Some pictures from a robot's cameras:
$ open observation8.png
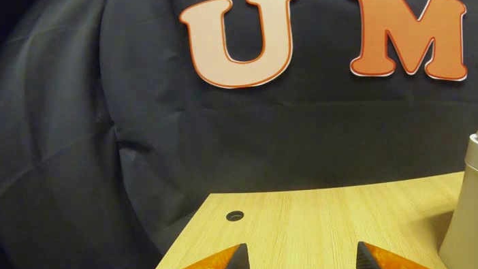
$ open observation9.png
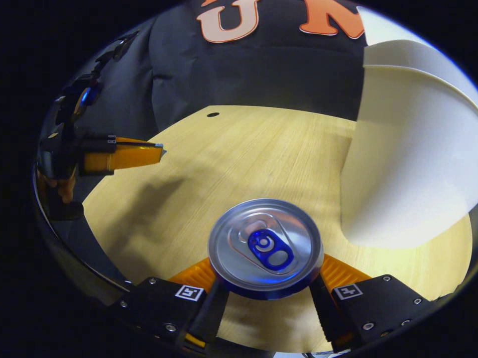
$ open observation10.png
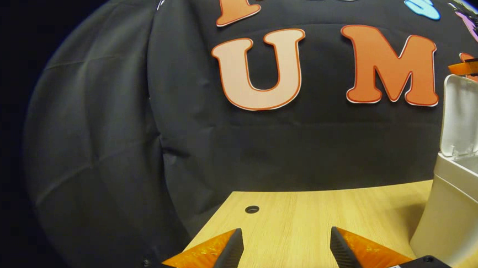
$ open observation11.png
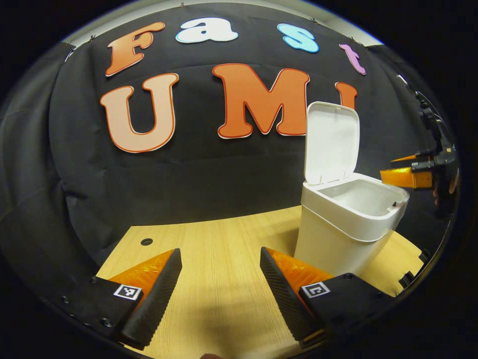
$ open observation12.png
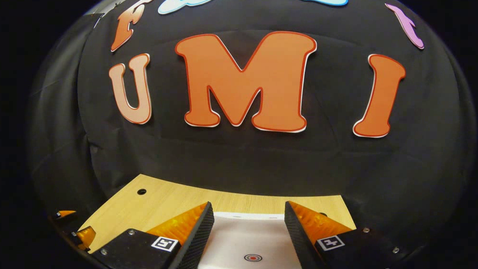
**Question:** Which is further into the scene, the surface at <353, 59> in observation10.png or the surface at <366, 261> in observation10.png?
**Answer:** The surface at <353, 59> in observation10.png

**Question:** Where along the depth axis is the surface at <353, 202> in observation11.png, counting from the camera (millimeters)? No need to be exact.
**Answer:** 385mm

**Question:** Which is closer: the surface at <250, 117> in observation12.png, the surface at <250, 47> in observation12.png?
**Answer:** The surface at <250, 47> in observation12.png

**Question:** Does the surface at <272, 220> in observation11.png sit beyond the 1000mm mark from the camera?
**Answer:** No

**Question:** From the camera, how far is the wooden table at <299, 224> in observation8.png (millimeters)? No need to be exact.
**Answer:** 504mm

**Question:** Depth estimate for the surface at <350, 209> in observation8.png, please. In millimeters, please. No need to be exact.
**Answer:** 506mm

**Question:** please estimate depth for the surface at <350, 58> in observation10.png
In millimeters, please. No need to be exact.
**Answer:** 437mm

